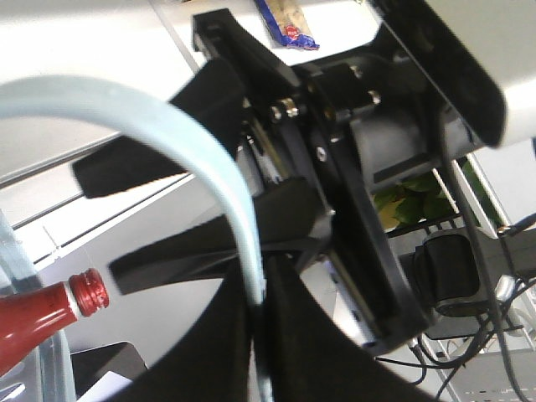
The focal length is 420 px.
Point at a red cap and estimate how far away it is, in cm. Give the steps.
Pixel: (86, 285)
Opposite edges: (81, 273), (97, 309)
Apparent size = sqrt((97 - 81)**2 + (309 - 273)**2) = 39 px
True size ~ 2.6 cm
Depth = focal length * true size / apparent size = 420 * 2.6 / 39 = 28.0 cm
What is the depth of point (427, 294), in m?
0.481
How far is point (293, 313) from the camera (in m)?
0.088
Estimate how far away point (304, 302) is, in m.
0.093
